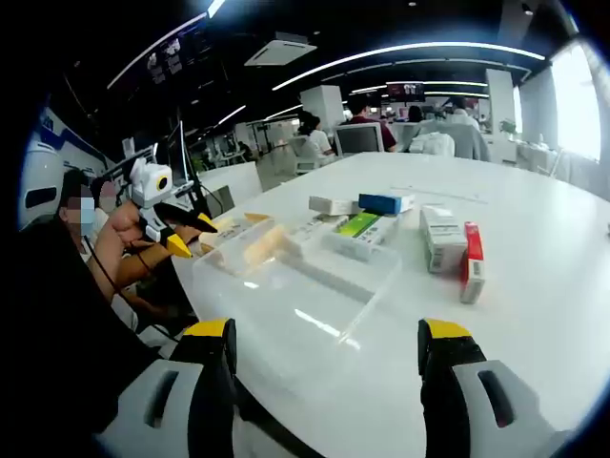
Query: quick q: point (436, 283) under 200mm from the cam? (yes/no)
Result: no
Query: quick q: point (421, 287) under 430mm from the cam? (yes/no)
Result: yes
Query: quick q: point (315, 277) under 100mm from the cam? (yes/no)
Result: no
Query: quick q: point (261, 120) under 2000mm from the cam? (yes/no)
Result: no
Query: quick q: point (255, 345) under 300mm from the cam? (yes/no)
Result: yes
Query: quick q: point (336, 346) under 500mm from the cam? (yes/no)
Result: yes
